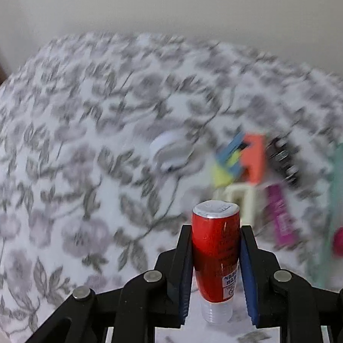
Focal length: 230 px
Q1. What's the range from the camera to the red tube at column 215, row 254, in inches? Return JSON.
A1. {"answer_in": 4.0}

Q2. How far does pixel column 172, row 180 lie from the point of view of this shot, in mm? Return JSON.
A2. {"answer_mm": 312}

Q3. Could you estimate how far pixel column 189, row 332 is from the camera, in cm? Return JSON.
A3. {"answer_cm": 21.4}

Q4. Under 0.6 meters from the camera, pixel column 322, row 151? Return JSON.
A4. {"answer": true}

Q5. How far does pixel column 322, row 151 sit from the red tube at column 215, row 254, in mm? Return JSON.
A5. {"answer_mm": 296}

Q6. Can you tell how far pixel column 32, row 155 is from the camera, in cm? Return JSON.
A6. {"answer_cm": 37.5}

